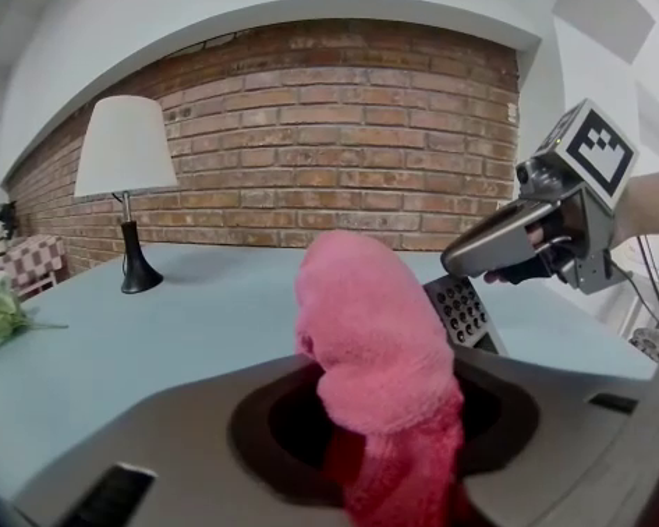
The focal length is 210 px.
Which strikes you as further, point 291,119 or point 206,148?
point 206,148

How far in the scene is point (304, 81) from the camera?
0.46 meters

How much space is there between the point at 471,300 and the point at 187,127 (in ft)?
2.78

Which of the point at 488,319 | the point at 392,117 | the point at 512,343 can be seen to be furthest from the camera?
the point at 392,117

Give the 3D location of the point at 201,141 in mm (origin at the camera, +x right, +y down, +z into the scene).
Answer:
(-414, -364, 559)

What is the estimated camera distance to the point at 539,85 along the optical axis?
25.6 centimetres

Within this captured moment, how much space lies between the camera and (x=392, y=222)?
55.7cm

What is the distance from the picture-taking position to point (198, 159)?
1.901ft

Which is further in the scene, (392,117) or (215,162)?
(215,162)

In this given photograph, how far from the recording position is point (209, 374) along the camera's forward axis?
20.7 cm

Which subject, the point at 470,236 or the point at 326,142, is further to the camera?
the point at 326,142

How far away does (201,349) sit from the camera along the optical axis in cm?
24.2

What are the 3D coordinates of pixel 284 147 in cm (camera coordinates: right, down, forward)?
(-13.3, -31.8, 53.4)

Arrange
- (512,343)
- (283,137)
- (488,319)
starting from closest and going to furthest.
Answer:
(488,319) < (512,343) < (283,137)

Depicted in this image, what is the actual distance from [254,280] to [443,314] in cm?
36.9

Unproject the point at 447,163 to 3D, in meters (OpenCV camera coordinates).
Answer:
(0.317, -0.273, 0.474)

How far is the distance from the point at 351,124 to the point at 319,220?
27.9 centimetres

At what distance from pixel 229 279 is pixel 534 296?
0.62m

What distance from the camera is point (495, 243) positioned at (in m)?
0.13

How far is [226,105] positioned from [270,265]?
1.638ft

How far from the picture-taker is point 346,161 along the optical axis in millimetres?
521

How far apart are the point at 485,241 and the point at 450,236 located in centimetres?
46.7

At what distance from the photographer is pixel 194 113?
532mm
